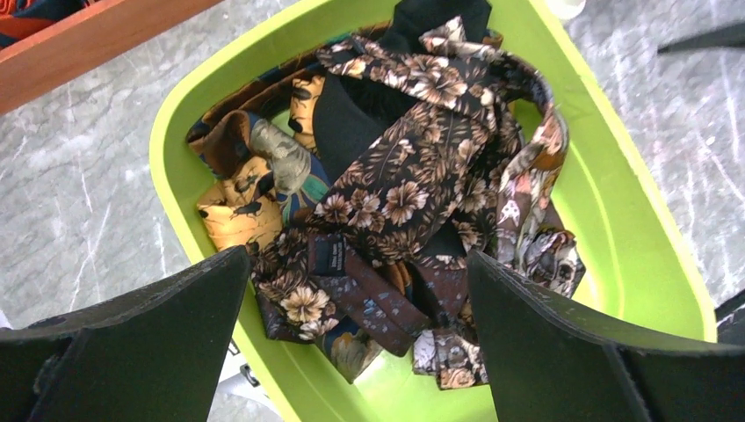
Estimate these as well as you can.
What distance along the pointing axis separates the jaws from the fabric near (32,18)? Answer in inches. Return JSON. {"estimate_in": 6.7}
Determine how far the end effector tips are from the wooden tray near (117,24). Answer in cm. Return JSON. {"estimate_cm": 26.3}
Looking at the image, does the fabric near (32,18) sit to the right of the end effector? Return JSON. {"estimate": false}
